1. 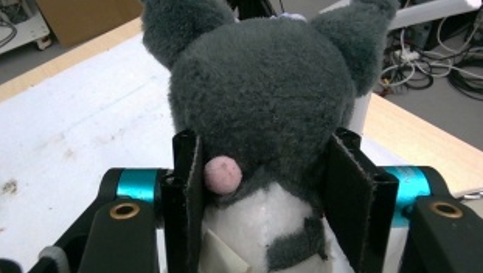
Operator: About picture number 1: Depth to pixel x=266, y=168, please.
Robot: approx. 3.4 inches
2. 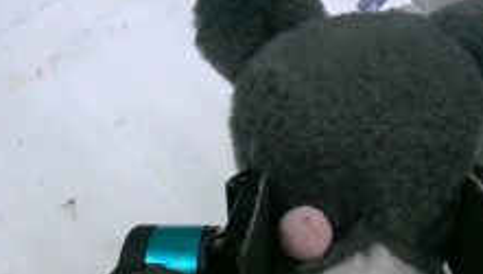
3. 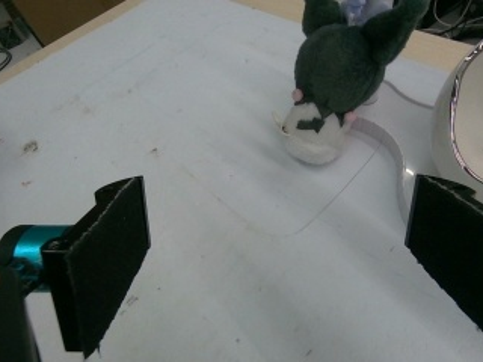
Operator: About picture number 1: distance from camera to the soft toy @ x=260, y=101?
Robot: approx. 3.3 inches
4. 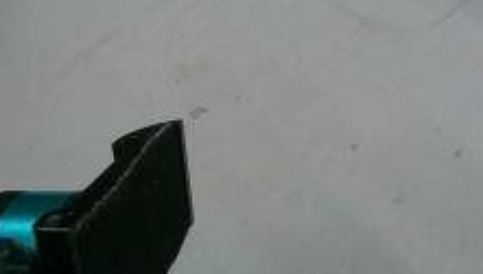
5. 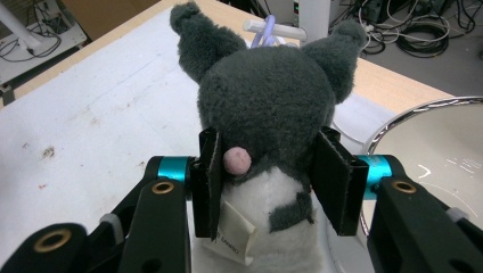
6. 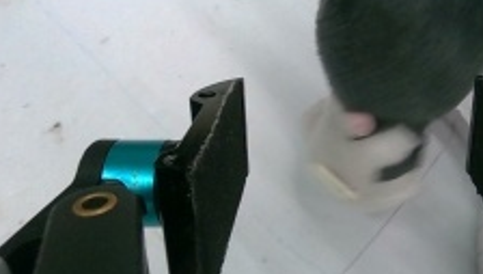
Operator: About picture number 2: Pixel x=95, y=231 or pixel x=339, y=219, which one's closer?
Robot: pixel x=339, y=219
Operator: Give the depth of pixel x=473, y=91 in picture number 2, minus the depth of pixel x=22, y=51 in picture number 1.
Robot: -65.3 inches
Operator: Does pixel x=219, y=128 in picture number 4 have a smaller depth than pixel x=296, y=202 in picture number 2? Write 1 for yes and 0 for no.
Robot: 0
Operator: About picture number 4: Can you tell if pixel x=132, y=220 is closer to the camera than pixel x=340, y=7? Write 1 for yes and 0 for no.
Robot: 1
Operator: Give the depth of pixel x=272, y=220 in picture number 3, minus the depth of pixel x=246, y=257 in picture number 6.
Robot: 1.5 inches
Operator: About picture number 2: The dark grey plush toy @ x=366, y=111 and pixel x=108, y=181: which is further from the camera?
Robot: pixel x=108, y=181
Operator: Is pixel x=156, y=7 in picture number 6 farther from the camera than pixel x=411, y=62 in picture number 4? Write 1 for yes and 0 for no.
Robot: 1
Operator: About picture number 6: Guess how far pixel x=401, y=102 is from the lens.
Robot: approx. 5.8 inches
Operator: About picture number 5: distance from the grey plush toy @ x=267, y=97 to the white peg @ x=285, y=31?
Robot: approx. 3.9 inches
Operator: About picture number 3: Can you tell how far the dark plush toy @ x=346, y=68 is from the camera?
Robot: approx. 8.4 inches
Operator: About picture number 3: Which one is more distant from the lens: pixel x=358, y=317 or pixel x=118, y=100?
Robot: pixel x=118, y=100
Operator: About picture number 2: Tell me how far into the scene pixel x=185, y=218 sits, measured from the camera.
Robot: approx. 10.1 inches
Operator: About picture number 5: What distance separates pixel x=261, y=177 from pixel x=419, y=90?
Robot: approx. 12.7 inches
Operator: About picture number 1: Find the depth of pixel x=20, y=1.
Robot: approx. 69.9 inches
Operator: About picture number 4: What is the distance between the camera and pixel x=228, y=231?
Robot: approx. 7.8 inches
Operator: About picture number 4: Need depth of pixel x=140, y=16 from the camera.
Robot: approx. 12.1 inches
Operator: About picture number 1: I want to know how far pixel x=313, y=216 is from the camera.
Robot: approx. 3.5 inches
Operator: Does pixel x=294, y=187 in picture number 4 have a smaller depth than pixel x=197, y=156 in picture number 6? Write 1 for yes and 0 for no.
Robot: 0
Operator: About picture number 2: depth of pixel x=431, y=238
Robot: approx. 3.3 inches
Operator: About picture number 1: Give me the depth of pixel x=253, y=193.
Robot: approx. 3.3 inches
